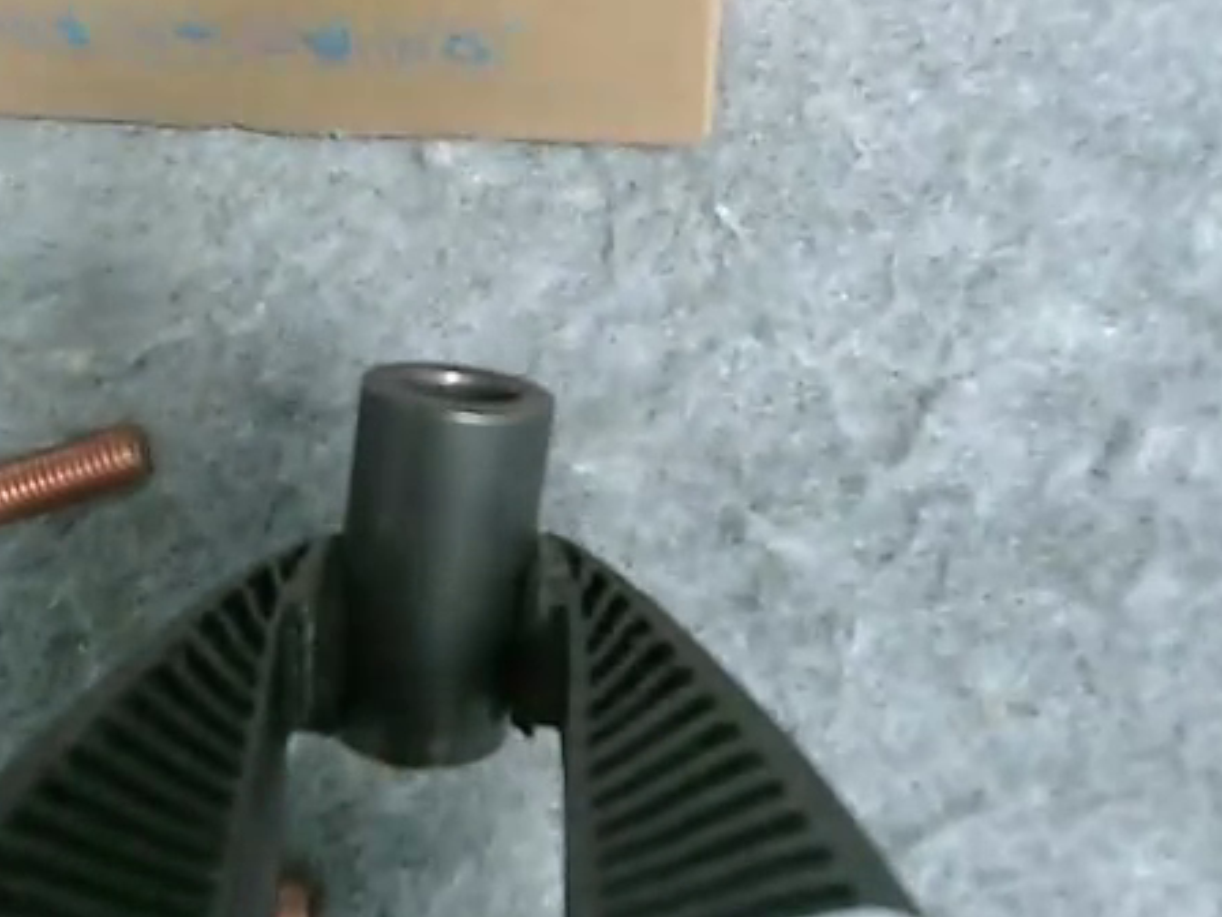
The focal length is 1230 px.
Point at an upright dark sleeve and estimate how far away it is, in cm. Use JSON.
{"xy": [443, 528], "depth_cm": 11.8}
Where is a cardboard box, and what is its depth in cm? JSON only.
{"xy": [274, 15], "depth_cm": 19.3}
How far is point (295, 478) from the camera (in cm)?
19.3
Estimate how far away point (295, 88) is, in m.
0.210
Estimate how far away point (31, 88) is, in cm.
22.3
